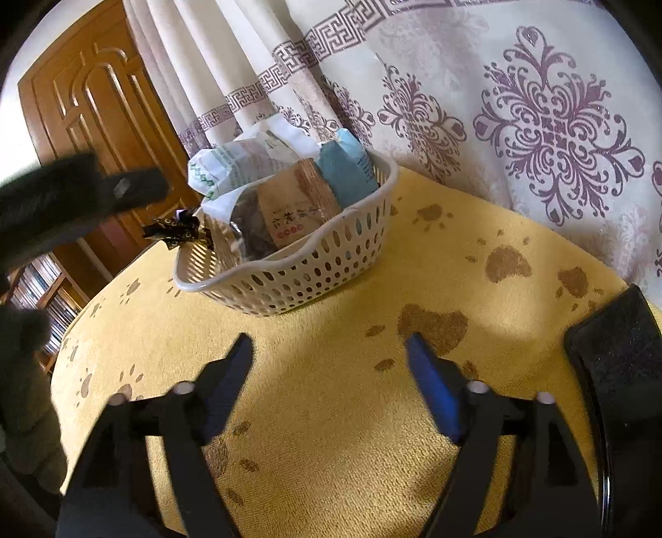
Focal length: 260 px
[request] How far is the surface at column 137, row 300 located from the surface at column 447, row 452? I need it in cm. Roughly is fine. Spell it out.
[reply] Forty-two centimetres
[request] Estimate how far the surface at column 480, row 138 lies from the surface at column 401, row 462 in the physical scene. I need it in cm. Roughly is fine. Spell it out.
[reply] Twenty-one centimetres
[request] Please tell me the depth of the surface at column 217, row 426 as seen from the camera. I need it in cm. Roughly is fine. Spell it out.
[reply] Seven centimetres
[request] Need depth of the surface at column 480, row 138 from the camera. I need it in cm. Roughly is fine. Spell it out.
[reply] Fourteen centimetres
[request] How far does the camera sit from the surface at column 187, row 217? I need it in cm. Roughly is fine. Spell it out.
[reply] Seventeen centimetres
[request] Is it the case that the surface at column 137, row 300 lies farther from the camera than the surface at column 434, row 378? Return a boolean.
[reply] True
[request] What's the distance from my viewpoint to the surface at column 401, row 462? I need it in cm. Roughly is fine. Spell it out.
[reply] Nine centimetres
[request] how far is the surface at column 434, row 378 from the surface at column 187, row 217 in real life
I need it in cm. Roughly is fine. Spell it out.
[reply] Nineteen centimetres
